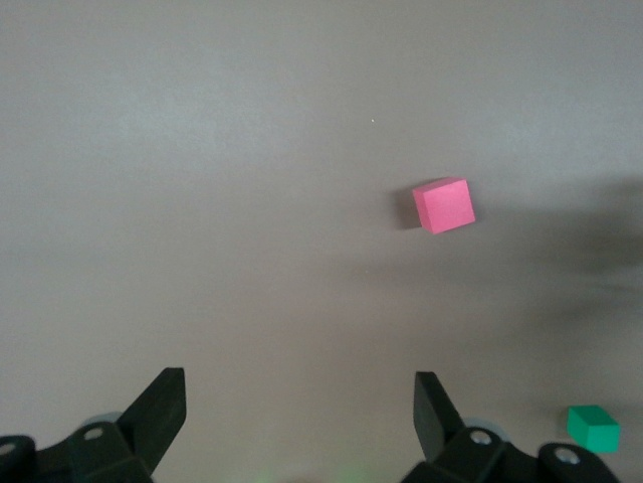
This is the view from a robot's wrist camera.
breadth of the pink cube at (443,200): 0.070m.
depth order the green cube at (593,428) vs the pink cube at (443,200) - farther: The green cube.
